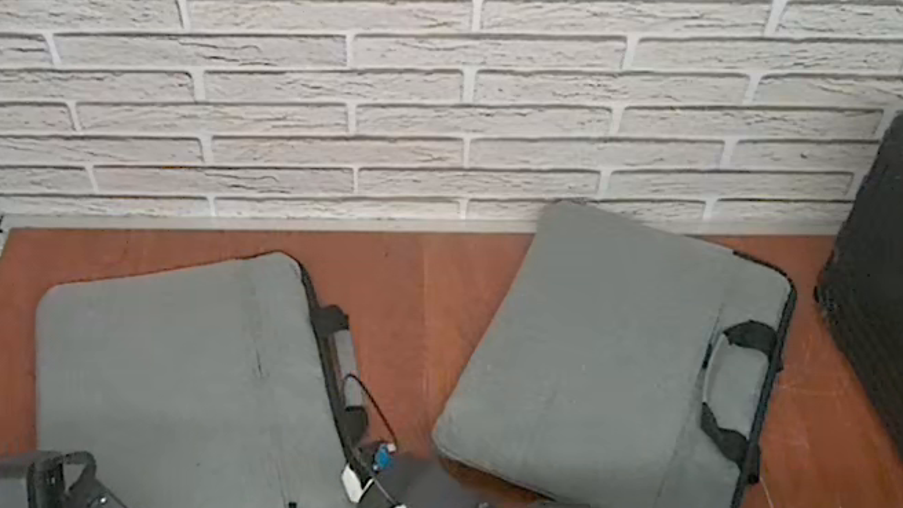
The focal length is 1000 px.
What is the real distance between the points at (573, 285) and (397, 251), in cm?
22.2
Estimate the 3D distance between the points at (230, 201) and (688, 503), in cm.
65.7
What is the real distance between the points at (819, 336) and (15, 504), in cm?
88.0
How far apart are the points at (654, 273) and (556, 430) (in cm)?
26.4
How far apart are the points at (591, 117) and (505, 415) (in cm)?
37.8
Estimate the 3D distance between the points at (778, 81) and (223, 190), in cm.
66.5
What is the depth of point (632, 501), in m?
0.950
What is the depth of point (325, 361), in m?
1.070
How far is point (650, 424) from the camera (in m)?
1.004
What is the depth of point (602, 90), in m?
1.126
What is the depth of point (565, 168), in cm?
121.5
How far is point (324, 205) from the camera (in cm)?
125.1
